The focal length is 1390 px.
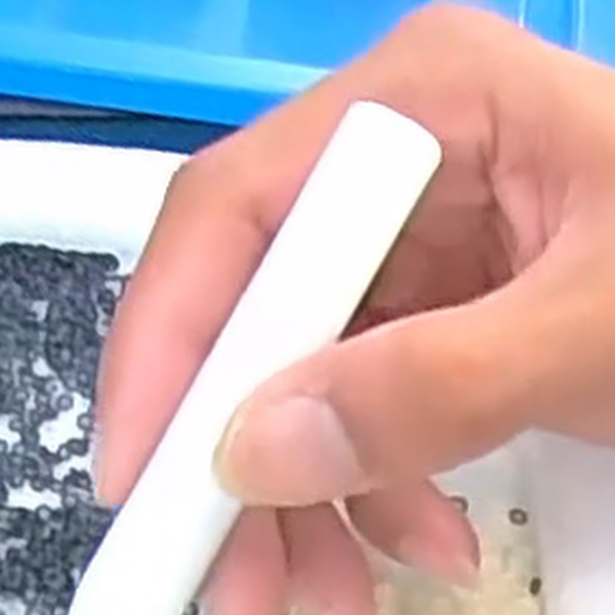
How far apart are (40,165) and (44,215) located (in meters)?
0.011

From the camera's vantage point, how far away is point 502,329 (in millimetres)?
191

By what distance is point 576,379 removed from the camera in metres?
0.191

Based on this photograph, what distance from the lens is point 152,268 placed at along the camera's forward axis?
0.208 m

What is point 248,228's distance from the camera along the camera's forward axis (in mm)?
212

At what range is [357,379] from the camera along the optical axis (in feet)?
0.632

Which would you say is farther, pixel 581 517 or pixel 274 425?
pixel 581 517

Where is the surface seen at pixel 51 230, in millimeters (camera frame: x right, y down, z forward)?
(-57, -17, 313)

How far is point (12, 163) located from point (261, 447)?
141mm

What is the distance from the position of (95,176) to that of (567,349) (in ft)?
0.504

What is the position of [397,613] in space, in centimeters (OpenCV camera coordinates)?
(1.6, 5.5, 25.3)

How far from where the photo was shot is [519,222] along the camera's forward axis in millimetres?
216

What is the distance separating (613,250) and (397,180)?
3.4cm

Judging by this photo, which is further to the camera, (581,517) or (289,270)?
(581,517)

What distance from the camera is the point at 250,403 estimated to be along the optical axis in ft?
0.650

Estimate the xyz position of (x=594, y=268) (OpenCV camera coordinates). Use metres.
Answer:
(0.041, -0.006, 0.197)

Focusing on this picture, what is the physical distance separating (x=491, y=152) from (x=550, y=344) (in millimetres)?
39

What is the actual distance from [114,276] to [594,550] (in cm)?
12.2

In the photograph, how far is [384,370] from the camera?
0.190 m

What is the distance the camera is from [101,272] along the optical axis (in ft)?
1.015
